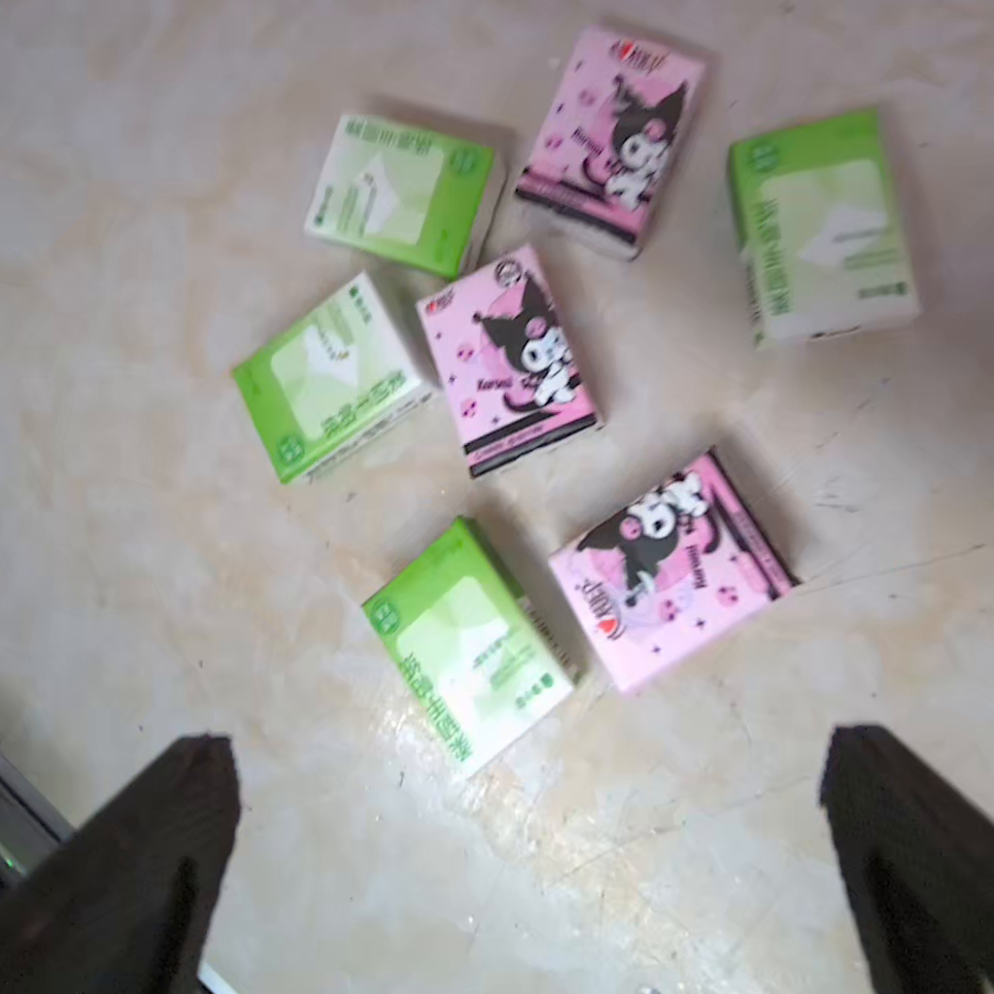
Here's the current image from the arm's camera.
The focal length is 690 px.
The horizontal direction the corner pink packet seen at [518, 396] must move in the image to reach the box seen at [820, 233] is right.
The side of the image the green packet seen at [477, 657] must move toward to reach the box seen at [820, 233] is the right.
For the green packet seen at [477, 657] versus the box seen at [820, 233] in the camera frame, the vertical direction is down.
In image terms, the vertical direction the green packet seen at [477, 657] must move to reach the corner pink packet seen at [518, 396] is up.
